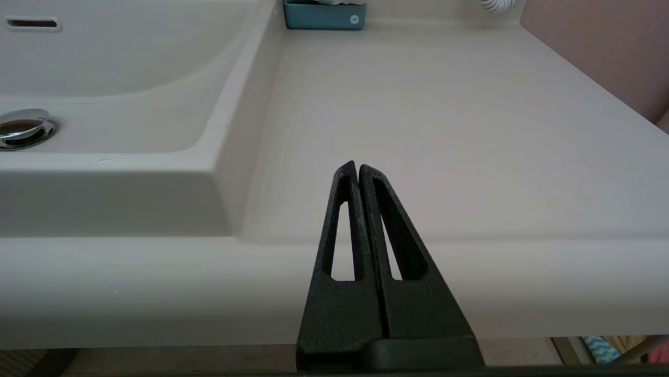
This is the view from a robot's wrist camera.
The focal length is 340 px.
Depth estimate for pixel <102, 84>, please. No need to be exact.
46cm
Tell me the distance from the viewpoint to pixel <56, 167>. No need to be exact.
19cm
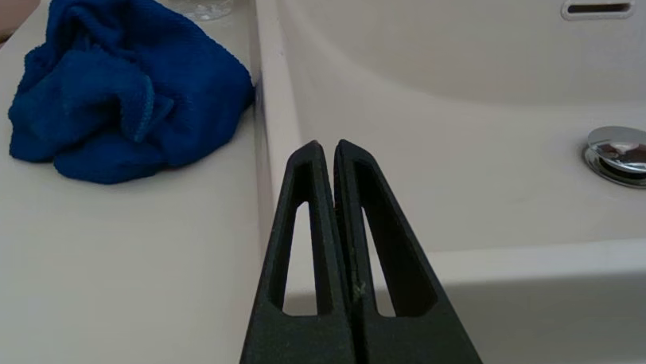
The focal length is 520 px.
Depth estimate for pixel <269, 25>, please. No need to be exact.
34cm
Tell me the distance from the viewpoint to pixel <431, 17>. No need to be exact.
47cm
